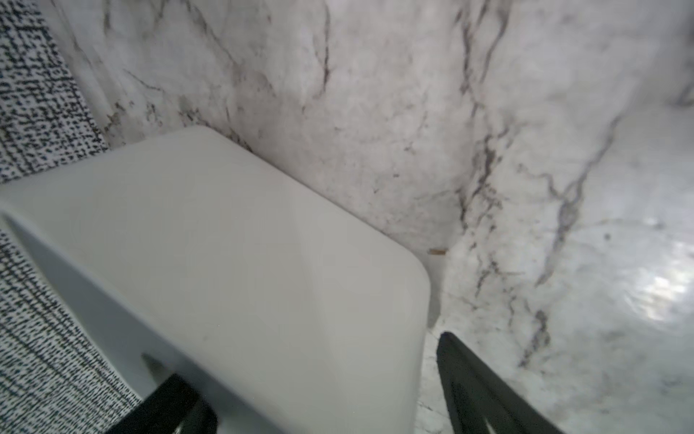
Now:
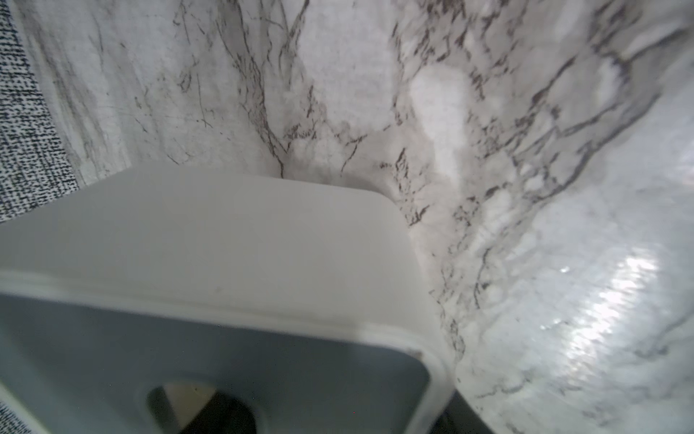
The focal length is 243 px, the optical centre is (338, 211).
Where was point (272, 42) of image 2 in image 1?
out of view
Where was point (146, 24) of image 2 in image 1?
out of view
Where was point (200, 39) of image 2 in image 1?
out of view
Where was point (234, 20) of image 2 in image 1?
out of view
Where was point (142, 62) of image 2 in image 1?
out of view
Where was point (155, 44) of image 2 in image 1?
out of view
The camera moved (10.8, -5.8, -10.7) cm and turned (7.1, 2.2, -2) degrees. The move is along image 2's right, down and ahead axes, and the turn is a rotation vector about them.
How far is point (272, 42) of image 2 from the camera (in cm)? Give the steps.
Match in image 1: out of view, so can't triangulate
Estimated depth ≈ 10.6 cm
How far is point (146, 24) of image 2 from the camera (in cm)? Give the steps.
Match in image 1: out of view, so can't triangulate
Estimated depth ≈ 12.9 cm
